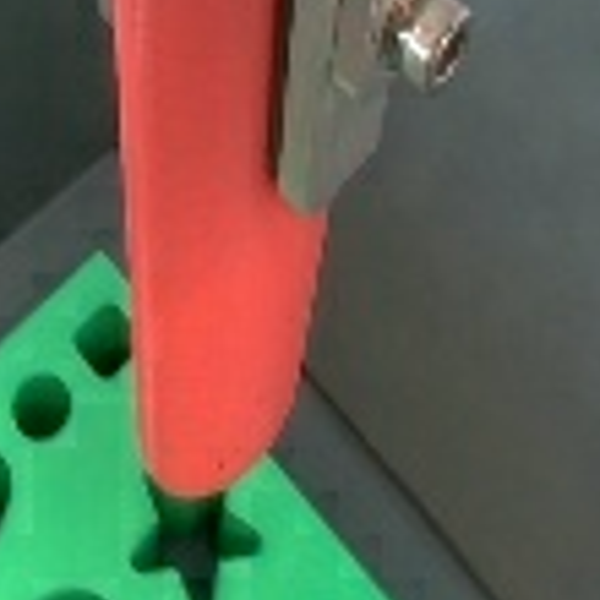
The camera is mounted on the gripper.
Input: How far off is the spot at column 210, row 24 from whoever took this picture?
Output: Roughly 13 centimeters from the viewpoint.
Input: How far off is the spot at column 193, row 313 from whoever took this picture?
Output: Roughly 17 centimeters from the viewpoint.
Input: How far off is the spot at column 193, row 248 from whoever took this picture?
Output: Roughly 16 centimeters from the viewpoint.
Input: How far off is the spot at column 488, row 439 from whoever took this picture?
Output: Roughly 43 centimeters from the viewpoint.
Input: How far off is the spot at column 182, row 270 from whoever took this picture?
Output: Roughly 16 centimeters from the viewpoint.
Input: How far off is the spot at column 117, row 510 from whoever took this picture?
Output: Roughly 37 centimeters from the viewpoint.
